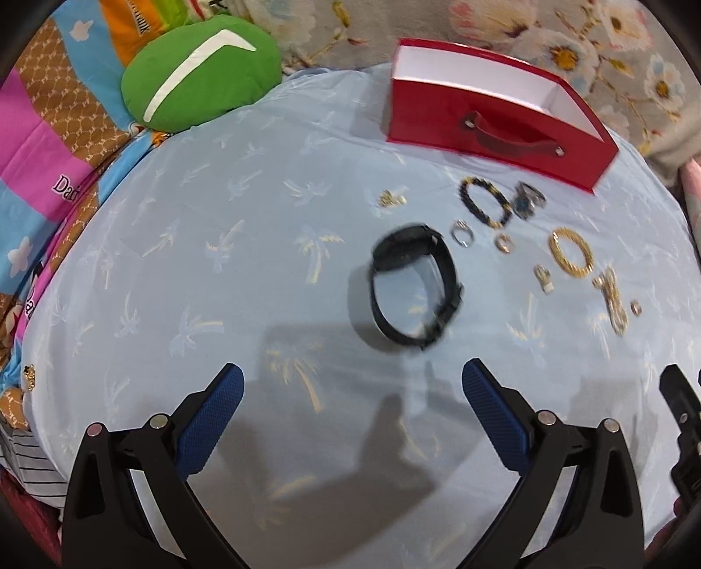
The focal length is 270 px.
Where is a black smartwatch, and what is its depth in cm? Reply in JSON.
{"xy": [407, 244], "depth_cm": 17.4}
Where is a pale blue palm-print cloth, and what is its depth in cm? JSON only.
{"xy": [354, 455], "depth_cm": 13.6}
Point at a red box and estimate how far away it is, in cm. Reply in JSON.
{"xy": [458, 97], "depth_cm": 22.9}
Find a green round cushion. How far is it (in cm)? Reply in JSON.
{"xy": [210, 86], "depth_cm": 37.3}
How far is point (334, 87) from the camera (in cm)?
40.5
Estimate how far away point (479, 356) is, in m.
0.163
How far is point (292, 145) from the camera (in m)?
0.311
